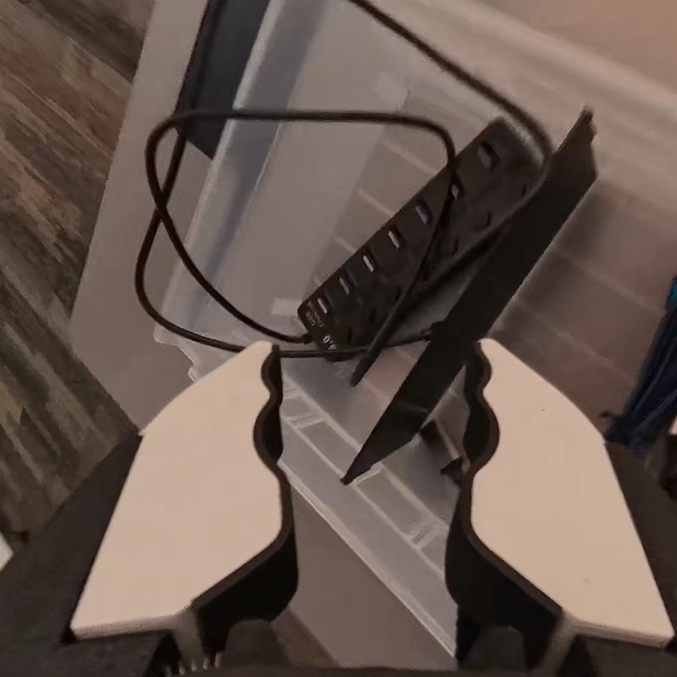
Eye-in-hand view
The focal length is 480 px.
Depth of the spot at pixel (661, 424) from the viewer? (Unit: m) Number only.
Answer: 0.214
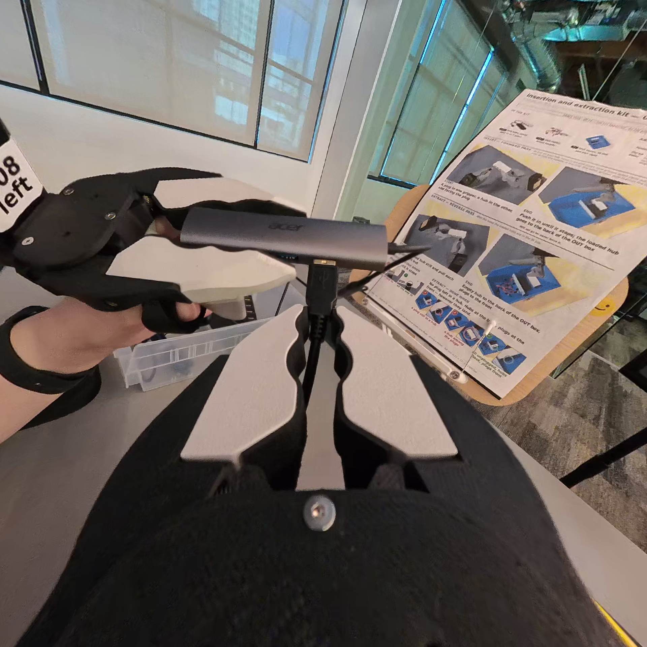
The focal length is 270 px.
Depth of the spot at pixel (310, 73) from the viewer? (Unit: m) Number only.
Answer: 2.723
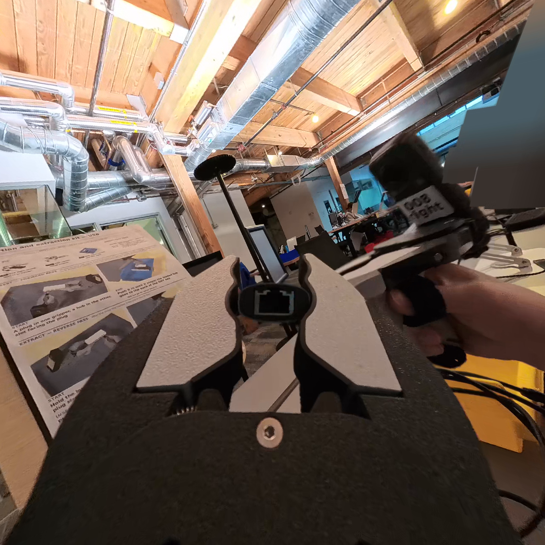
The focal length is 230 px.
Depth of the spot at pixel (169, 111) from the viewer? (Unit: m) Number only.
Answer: 2.655
